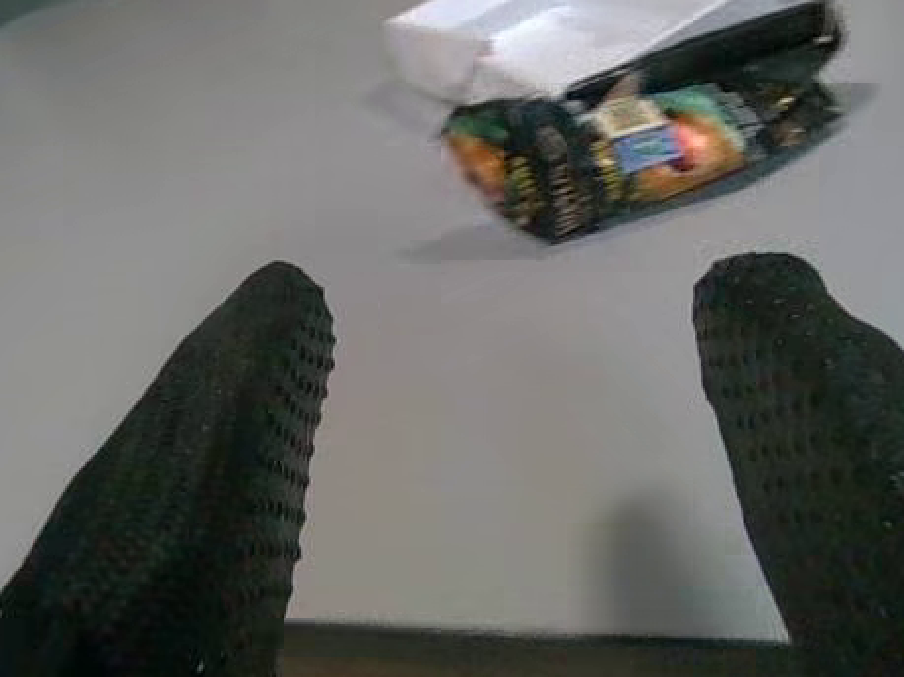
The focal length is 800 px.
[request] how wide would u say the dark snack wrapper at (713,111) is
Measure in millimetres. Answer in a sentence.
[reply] To fit around the dark snack wrapper at (713,111), the fingers should spread 46 mm.
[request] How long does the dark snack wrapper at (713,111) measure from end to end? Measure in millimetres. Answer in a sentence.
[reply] The longest measurement of the dark snack wrapper at (713,111) is around 109 mm.
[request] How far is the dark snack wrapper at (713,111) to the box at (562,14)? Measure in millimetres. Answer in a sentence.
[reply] The distance from the dark snack wrapper at (713,111) to the box at (562,14) is 174 mm.
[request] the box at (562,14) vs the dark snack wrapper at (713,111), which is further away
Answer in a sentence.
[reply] Ranking the box at (562,14) and the dark snack wrapper at (713,111) by depth, the farther comes out as the box.
